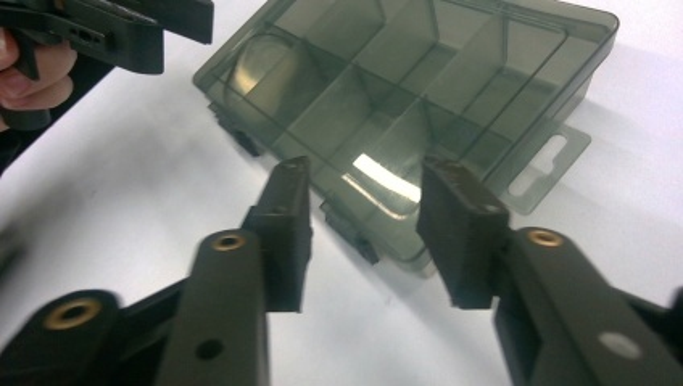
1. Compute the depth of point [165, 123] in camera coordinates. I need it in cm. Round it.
I'd say 31 centimeters.
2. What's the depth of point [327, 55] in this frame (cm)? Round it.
Somewhere near 21 centimeters.
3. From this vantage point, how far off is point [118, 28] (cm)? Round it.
Roughly 15 centimeters from the viewpoint.
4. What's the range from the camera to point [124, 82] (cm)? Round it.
I'd estimate 37 centimeters.
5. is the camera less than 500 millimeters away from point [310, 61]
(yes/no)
yes
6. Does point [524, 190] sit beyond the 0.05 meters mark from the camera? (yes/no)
yes
